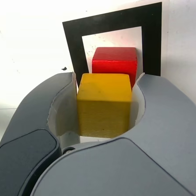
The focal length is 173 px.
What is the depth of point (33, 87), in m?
0.24
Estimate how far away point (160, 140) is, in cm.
6.1
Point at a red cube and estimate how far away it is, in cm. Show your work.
Location: (115, 60)
Endpoints: (91, 67), (136, 67)
Apparent size = 136 - 91 = 45 px
Actual size ≈ 3.7 cm
Depth = focal length * actual size / apparent size = 173 * 3.7 / 45 = 14.2 cm
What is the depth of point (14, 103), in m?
0.26
